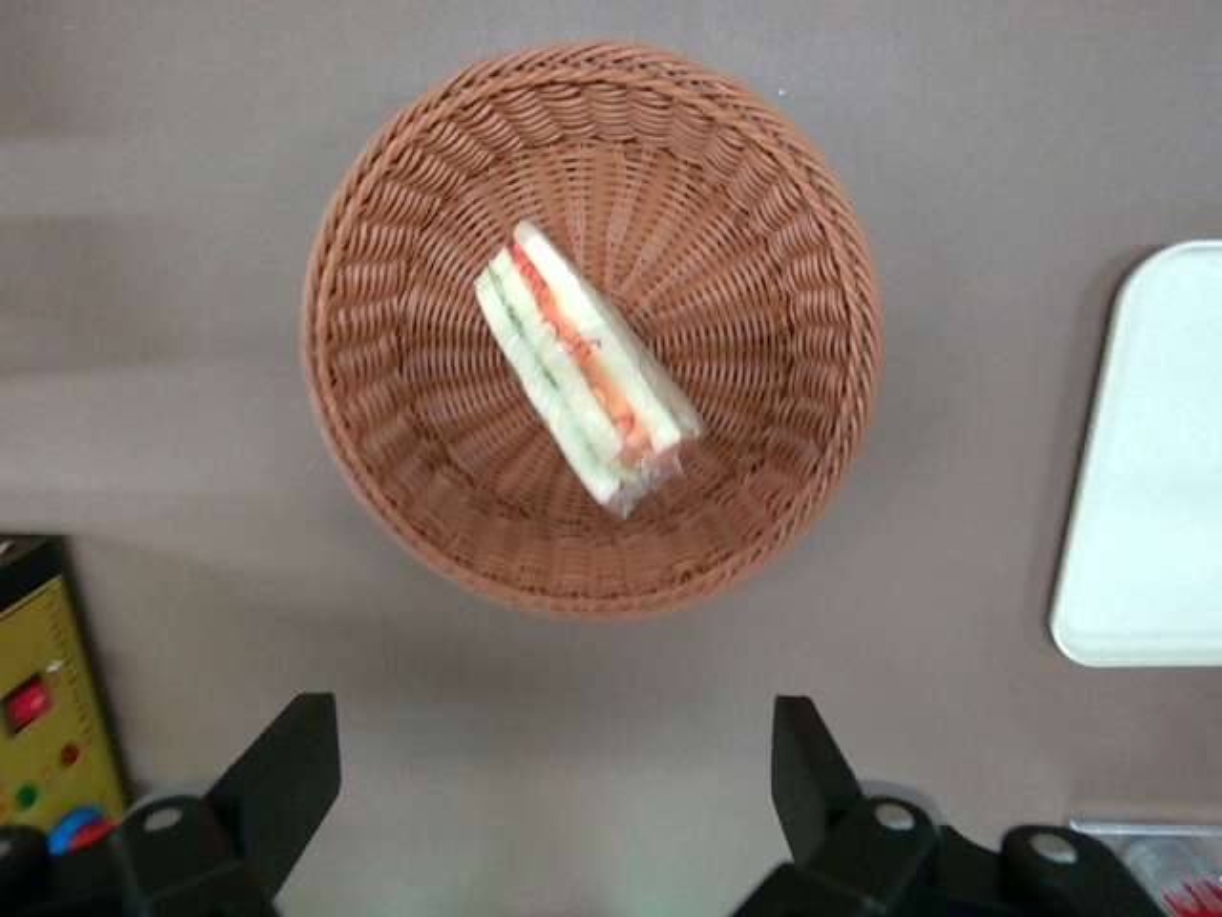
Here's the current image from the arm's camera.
Length of the straight line joining the sandwich at [583, 373] and the basket at [751, 249]? Roughly is fine. Don't use digits.
thirteen centimetres
Who's farther from the camera here, the sandwich at [583, 373] or the basket at [751, 249]?
the basket
Measure the width of the basket at [751, 249] from the image. Roughly is fine. Don't use digits.
twenty-nine centimetres
